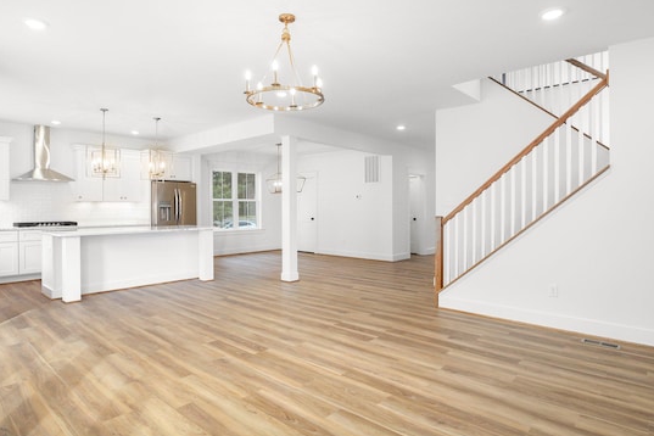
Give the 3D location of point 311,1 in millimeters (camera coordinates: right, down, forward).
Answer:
(-124, -1637, 2921)

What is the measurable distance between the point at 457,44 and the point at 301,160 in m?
7.63

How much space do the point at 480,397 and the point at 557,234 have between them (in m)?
2.30

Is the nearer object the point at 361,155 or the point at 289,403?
the point at 289,403

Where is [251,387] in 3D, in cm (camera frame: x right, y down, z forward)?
(-54, 119, 276)

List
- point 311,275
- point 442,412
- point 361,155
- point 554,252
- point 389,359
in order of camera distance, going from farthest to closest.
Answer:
point 361,155 > point 311,275 > point 554,252 > point 389,359 > point 442,412

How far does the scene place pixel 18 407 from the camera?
94.3 inches

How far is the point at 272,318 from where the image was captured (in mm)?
4476

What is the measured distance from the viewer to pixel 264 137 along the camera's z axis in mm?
6720

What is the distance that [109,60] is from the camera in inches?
157

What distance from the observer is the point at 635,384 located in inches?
116

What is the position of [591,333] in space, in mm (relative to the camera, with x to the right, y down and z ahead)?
(2575, 1122, 4029)

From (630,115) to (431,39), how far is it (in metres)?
2.02

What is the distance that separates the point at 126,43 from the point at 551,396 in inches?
177

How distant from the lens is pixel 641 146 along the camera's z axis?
382cm

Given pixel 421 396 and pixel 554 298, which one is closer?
pixel 421 396

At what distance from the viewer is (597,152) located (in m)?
4.71

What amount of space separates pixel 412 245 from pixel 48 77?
866cm

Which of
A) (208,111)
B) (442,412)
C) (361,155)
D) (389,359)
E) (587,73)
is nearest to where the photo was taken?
(442,412)

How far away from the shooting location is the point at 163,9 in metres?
2.97

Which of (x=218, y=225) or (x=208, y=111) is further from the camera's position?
(x=218, y=225)

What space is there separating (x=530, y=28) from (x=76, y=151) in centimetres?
776

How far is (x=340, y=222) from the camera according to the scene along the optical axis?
10.3m
